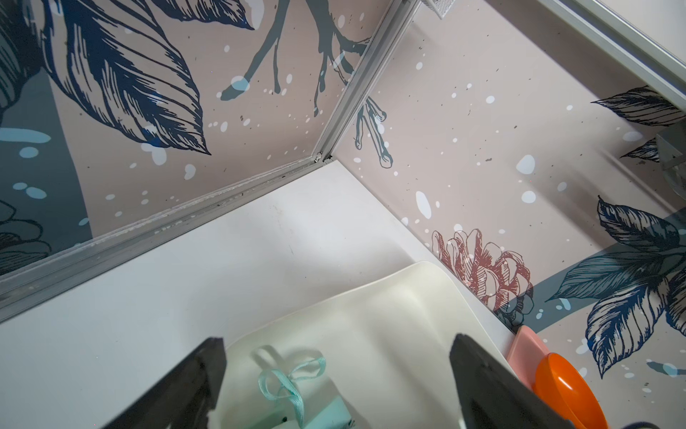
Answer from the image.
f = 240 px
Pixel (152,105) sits 9.4 in from the camera.
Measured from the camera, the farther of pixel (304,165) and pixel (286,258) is pixel (304,165).
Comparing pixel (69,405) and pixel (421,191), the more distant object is pixel (421,191).
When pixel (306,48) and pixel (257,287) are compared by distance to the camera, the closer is pixel (257,287).
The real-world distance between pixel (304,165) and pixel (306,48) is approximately 10.5 in.
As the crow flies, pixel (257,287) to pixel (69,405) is 6.4 in.
